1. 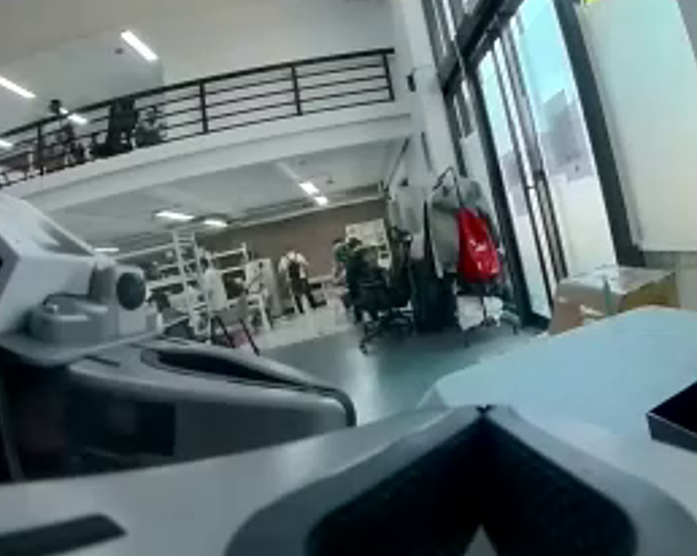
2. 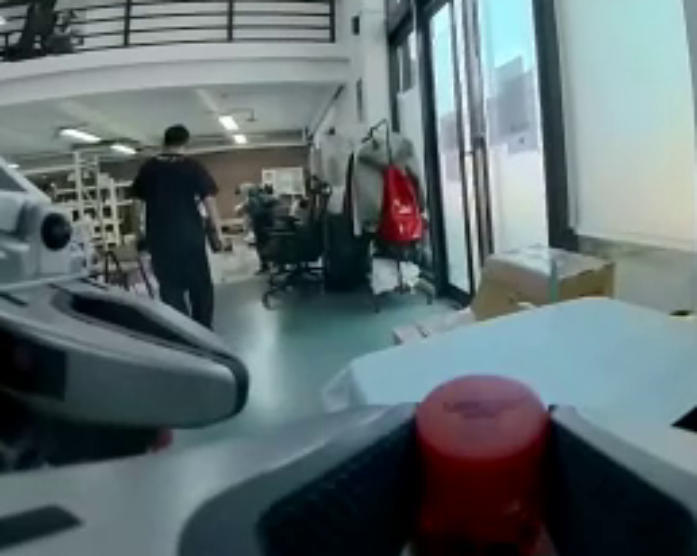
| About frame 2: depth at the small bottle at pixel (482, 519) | 0.09m |
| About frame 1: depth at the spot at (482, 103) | 3.24m |
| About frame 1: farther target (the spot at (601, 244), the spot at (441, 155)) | the spot at (441, 155) |
